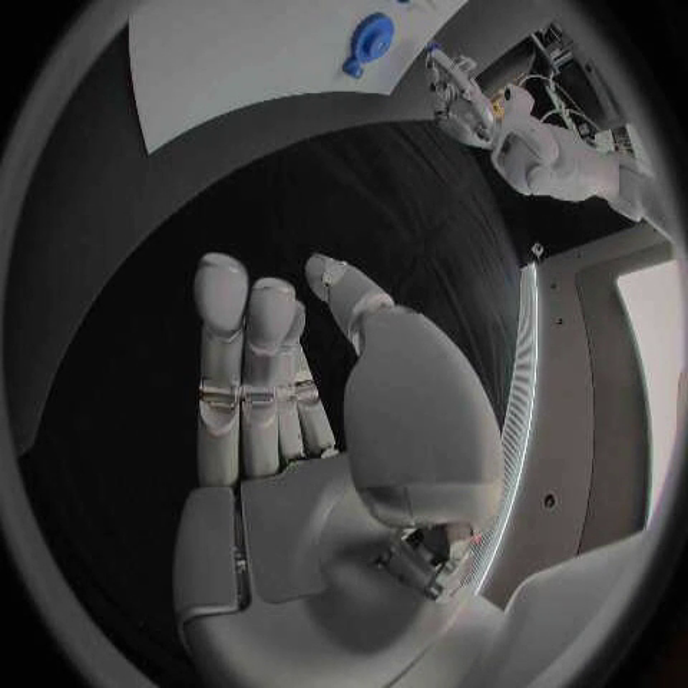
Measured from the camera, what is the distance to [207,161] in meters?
0.150

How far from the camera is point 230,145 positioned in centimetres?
15.8

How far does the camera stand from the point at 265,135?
0.186 meters
